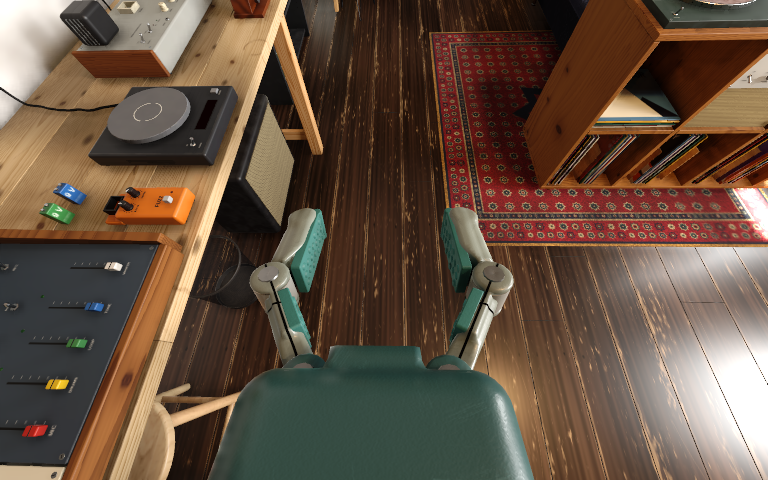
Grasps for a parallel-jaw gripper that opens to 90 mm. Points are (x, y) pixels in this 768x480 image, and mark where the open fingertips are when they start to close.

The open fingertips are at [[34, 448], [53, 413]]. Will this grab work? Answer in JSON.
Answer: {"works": true}

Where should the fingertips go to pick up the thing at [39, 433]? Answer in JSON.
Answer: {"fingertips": [[32, 445], [46, 414]]}

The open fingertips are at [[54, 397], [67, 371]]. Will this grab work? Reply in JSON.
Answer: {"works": true}

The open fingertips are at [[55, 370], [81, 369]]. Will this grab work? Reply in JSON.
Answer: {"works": false, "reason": "misses"}

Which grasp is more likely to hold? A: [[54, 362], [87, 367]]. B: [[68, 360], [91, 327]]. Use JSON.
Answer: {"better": "B", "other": "misses"}

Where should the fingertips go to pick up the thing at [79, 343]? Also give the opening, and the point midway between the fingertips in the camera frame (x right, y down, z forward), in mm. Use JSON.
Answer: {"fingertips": [[75, 355], [85, 332]], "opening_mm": 33, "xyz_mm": [-463, 159, 425]}

